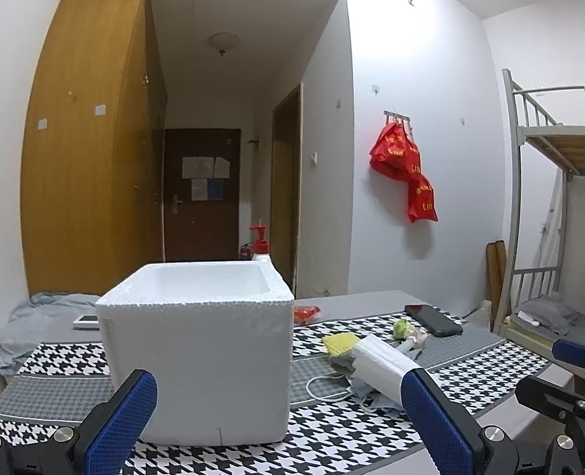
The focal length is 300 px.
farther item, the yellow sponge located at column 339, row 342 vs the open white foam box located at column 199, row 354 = the yellow sponge
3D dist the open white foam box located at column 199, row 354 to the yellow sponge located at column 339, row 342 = 0.28 meters
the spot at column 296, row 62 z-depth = 2.37 meters
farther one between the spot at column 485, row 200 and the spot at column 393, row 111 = the spot at column 485, row 200
